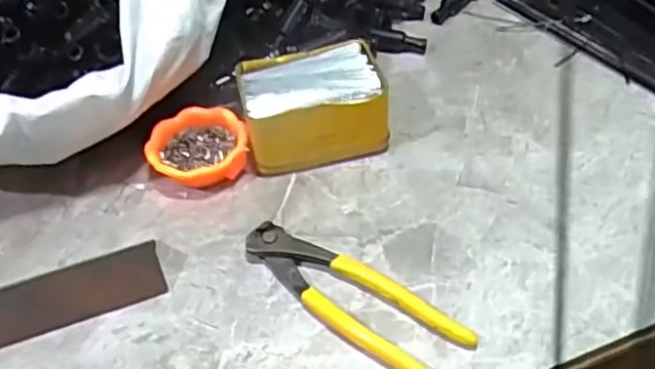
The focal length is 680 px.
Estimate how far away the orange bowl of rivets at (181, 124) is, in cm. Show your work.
Opposite edges: (143, 149), (249, 149)
Physical size ≈ 8.3 cm
Size in the image = 249 − 143 = 106 px
Depth = focal length × physical size / size in the image = 680 × 8.3 / 106 = 53.2 cm
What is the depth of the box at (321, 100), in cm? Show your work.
Opposite edges: (243, 117), (387, 87)
Physical size ≈ 11.7 cm
Size in the image = √((387 − 243)² + (117 − 87)²) = 147 px
Depth = focal length × physical size / size in the image = 680 × 11.7 / 147 = 54.1 cm
